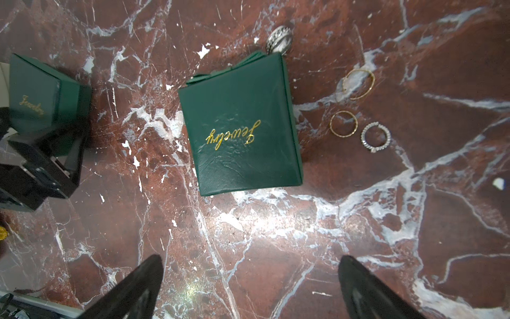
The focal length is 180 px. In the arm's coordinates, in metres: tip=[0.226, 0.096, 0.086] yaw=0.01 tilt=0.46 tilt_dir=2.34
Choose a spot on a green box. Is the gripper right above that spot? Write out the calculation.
Green box: pixel (236, 102)
Going straight down, the gripper lands at: (276, 205)
Error right in the picture ≈ -0.024 m
Error up in the picture ≈ 0.083 m
Picture right, in the arm's axes = (cos(yaw), sin(yaw)) = (cos(0.01), sin(0.01)) = (1.000, 0.010)
Picture up, in the arm's axes = (-sin(yaw), cos(yaw)) = (-0.010, 1.000)
Move = error right * picture right + error up * picture up = -0.024 * (1.000, 0.010) + 0.083 * (-0.010, 1.000) = (-0.025, 0.083) m
Target = tip + move = (0.226, 0.096) + (-0.025, 0.083) = (0.201, 0.179) m
Distance to move = sqrt((-0.025)^2 + 0.083^2) = 0.087 m
Lined up (within 0.02 m)? 0.087 >= 0.02, so no
